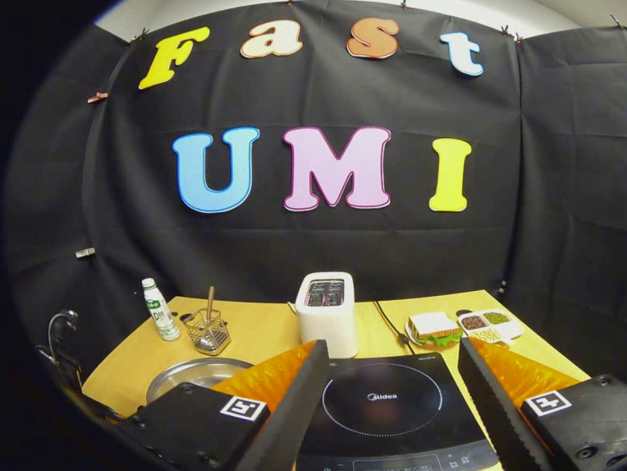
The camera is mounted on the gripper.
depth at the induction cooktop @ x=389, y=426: 297mm
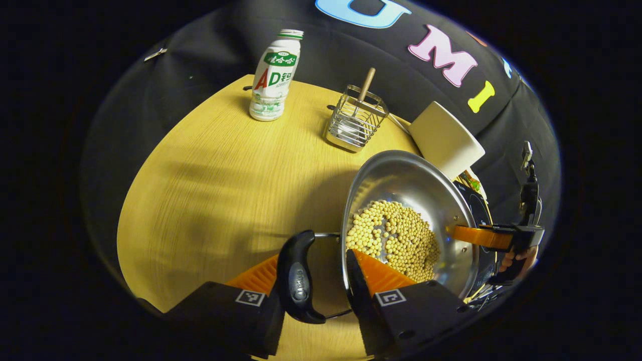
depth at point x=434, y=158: 351mm
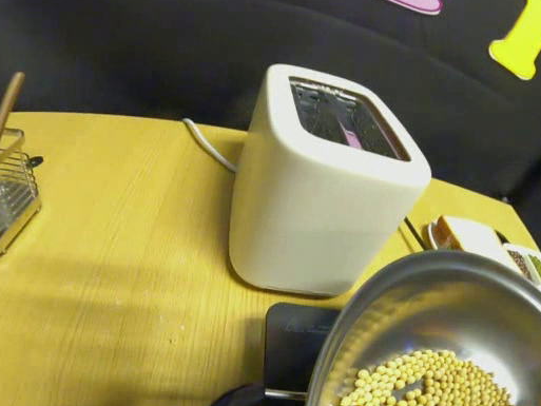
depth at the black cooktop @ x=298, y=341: 212mm
